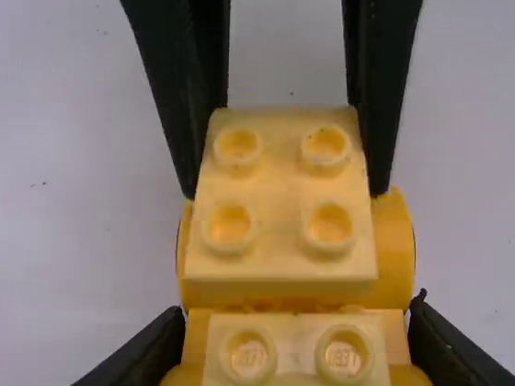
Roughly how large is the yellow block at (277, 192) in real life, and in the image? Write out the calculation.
Actual size: about 3.9 cm
Edge pixels: (276, 109), (280, 297)
Size in the image = sqrt((280 - 276)^2 + (297 - 109)^2) = 188 px
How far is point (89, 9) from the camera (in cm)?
18.7
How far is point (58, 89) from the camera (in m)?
0.15
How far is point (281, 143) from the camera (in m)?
0.07
